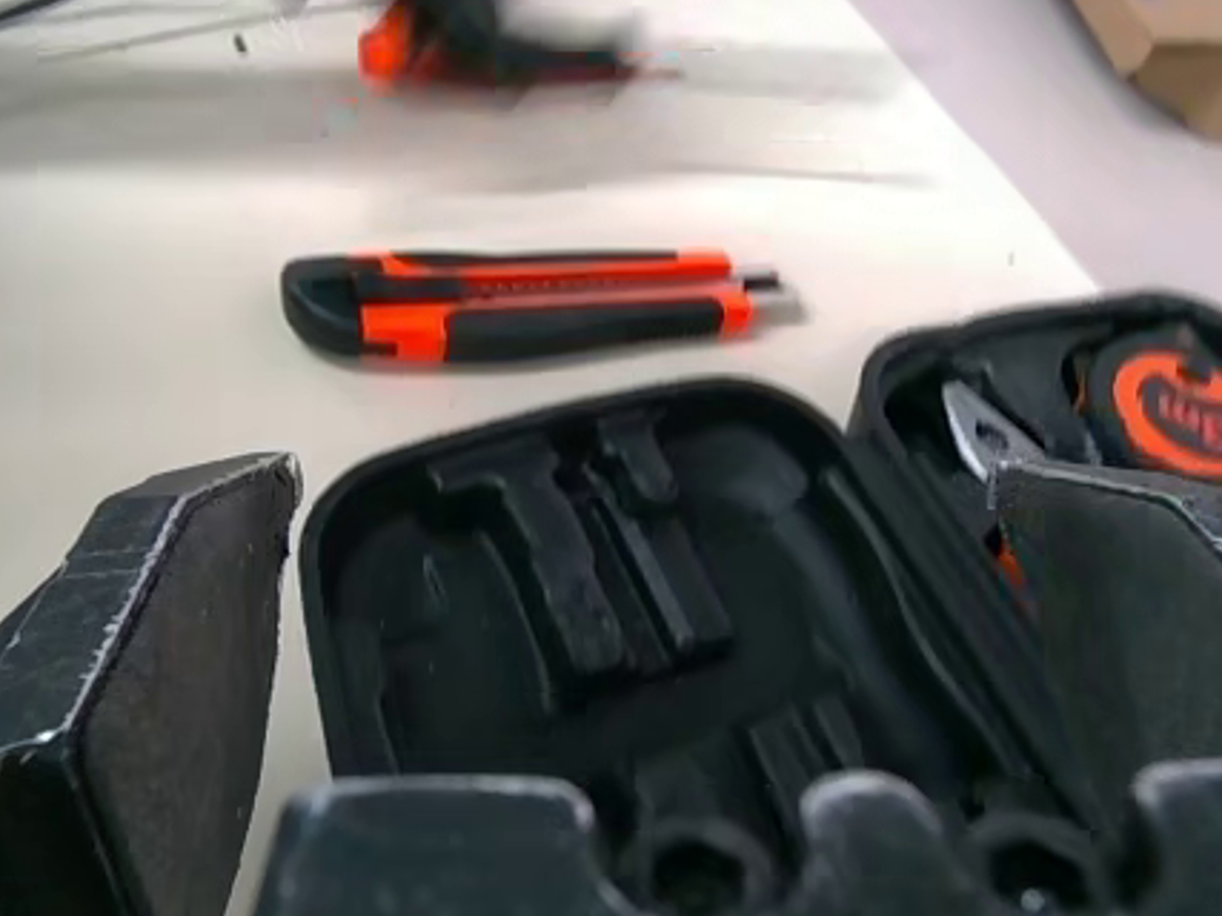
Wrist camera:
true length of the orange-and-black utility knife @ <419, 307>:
15 centimetres
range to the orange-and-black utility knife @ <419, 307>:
32 centimetres
